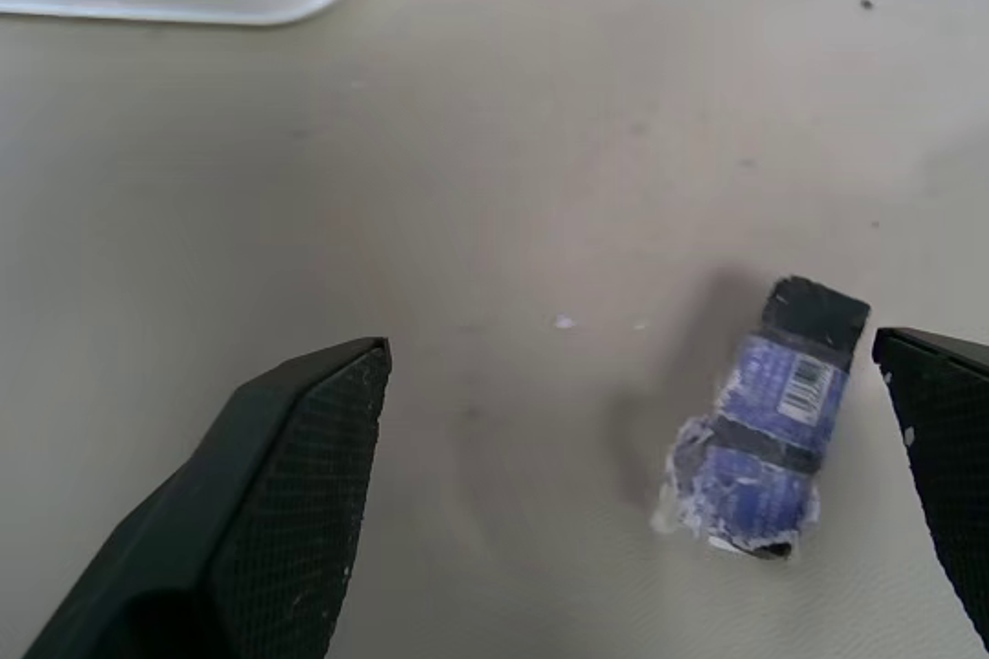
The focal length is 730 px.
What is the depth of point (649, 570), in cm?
10.5
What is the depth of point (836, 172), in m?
0.130
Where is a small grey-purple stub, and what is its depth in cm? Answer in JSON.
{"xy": [768, 438], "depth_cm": 10.0}
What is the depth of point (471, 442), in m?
0.112
